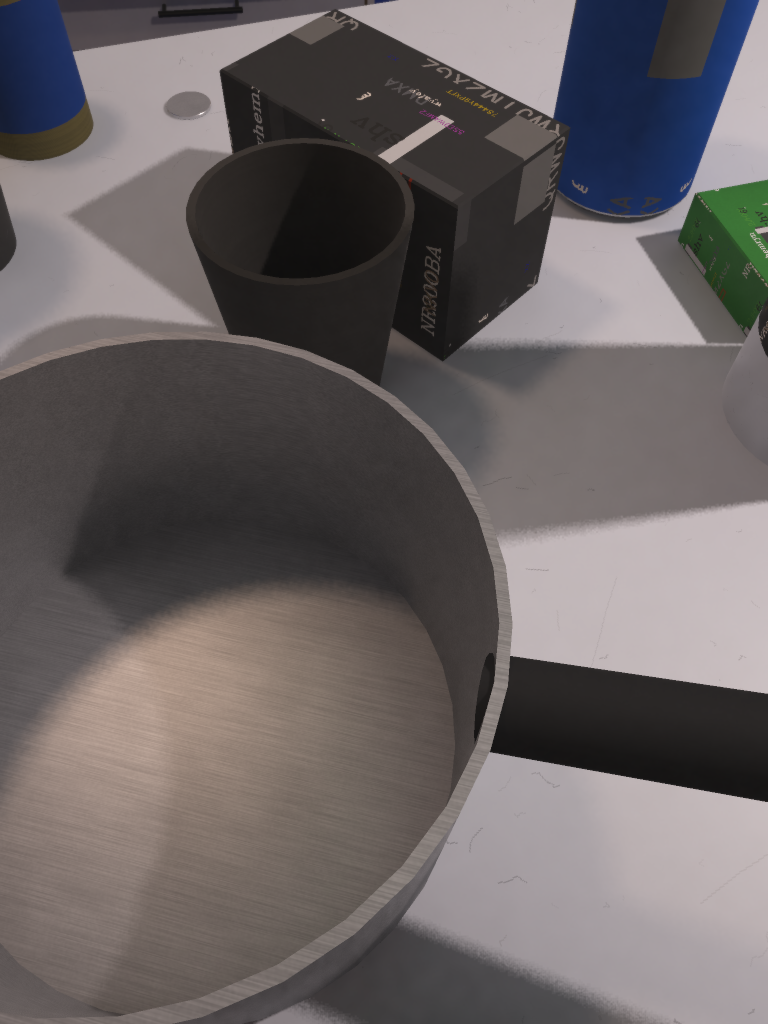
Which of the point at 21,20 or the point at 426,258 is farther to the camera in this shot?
the point at 21,20

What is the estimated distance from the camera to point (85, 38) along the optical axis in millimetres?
1586

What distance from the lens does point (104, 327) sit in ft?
1.213

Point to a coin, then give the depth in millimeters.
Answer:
(188, 105), 458 millimeters

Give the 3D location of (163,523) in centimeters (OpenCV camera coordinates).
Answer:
(-8.1, 0.4, 30.7)

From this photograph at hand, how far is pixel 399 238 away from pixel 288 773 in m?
0.173

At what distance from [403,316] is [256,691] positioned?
0.172 meters

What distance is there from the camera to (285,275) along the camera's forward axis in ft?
1.102

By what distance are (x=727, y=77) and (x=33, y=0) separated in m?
0.311

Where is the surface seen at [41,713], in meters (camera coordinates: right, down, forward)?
(-0.110, 0.065, 0.271)

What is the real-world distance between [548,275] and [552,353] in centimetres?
4.9

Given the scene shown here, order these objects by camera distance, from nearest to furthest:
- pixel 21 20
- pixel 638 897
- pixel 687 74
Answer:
pixel 638 897, pixel 687 74, pixel 21 20

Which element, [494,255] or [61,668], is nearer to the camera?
[61,668]

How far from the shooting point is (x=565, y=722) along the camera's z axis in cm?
17.7

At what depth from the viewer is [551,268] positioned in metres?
0.393

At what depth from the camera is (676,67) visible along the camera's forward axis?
1.134 feet

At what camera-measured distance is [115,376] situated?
24.4 centimetres

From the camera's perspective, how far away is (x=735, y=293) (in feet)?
1.214
